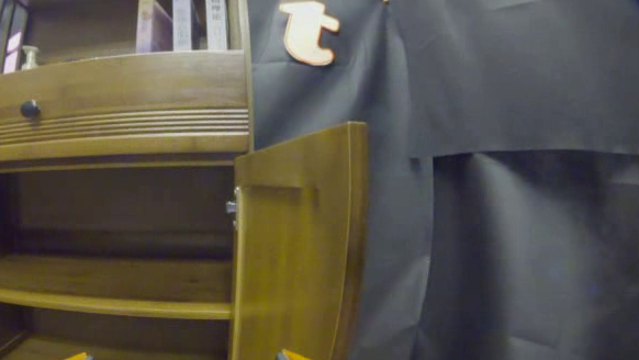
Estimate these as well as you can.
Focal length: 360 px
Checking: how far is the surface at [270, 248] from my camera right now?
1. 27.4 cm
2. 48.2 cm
1.
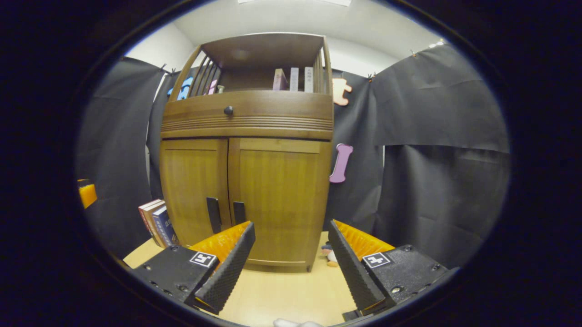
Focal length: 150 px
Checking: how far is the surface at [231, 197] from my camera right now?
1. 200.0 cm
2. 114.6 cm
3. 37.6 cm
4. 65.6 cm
3.
